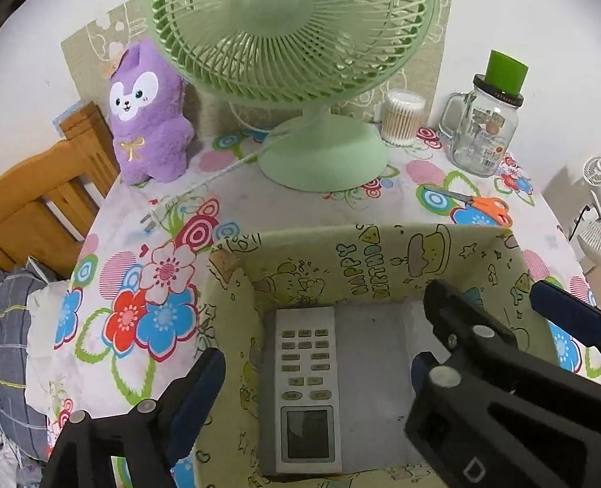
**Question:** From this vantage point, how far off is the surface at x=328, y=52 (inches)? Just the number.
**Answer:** 6.0

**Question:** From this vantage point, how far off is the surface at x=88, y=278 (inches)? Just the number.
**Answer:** 10.4

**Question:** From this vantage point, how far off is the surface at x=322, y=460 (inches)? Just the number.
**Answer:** 5.1

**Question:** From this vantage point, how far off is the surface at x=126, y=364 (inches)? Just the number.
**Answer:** 7.9

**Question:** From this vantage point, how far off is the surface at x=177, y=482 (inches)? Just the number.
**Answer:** 5.4

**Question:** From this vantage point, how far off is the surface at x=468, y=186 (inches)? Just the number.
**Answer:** 12.3

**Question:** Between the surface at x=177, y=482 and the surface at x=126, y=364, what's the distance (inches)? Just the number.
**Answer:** 4.7

